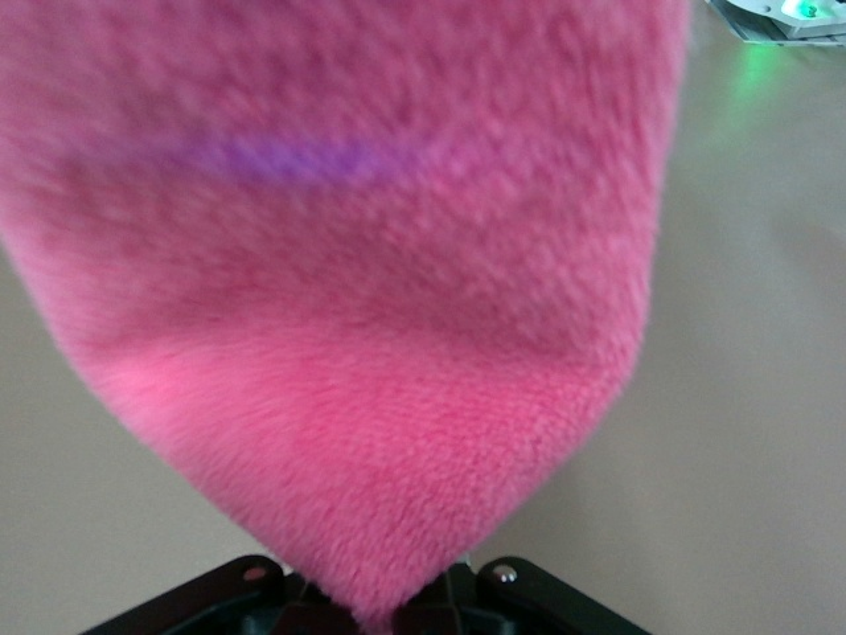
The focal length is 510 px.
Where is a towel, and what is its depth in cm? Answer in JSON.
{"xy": [372, 293], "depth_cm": 11.7}
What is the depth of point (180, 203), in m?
0.11
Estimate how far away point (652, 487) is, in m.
0.29
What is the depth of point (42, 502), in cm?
27.3
